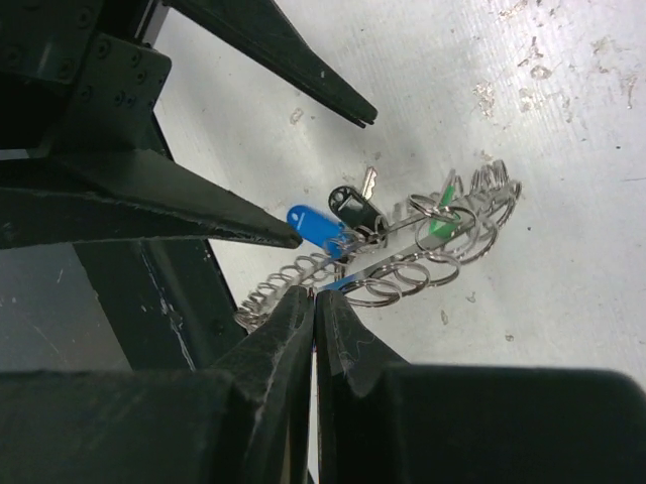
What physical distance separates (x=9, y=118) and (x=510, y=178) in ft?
0.834

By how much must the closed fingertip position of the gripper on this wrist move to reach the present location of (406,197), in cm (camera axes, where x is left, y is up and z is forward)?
(-5.9, 4.8, 14.6)

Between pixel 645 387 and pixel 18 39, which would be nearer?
pixel 18 39

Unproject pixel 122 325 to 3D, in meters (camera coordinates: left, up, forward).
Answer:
(0.186, -0.077, 0.405)

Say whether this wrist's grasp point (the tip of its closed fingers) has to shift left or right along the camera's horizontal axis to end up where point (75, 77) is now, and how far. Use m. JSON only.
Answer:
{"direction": "left", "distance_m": 0.069}

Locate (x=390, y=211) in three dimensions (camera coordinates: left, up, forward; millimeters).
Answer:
(-46, 21, 301)

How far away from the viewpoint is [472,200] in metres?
0.282

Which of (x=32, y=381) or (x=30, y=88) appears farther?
(x=30, y=88)

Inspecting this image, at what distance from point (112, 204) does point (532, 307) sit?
0.262 metres

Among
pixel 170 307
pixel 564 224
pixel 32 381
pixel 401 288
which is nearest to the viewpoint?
pixel 32 381

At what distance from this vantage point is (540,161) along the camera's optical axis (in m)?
0.265

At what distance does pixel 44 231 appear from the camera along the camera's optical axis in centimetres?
11.7

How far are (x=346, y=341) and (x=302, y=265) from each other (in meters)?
0.240

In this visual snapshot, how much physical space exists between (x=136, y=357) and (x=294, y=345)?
368 millimetres

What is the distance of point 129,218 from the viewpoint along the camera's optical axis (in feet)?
0.427

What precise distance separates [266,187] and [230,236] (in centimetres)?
17.6

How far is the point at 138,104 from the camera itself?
0.525 ft

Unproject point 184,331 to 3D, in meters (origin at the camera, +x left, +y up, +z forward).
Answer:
(0.122, -0.078, 0.384)

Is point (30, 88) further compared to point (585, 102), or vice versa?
point (585, 102)

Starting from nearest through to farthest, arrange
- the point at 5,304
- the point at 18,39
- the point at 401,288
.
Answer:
1. the point at 18,39
2. the point at 401,288
3. the point at 5,304

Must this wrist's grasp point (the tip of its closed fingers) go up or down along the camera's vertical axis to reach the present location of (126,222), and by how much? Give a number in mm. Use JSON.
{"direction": "up", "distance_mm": 24}

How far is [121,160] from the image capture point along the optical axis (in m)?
0.148

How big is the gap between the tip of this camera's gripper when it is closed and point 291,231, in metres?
0.032

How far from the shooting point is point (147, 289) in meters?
0.384

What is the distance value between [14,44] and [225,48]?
224 mm

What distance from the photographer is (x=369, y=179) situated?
30.0 centimetres

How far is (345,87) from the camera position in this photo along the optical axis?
0.477ft
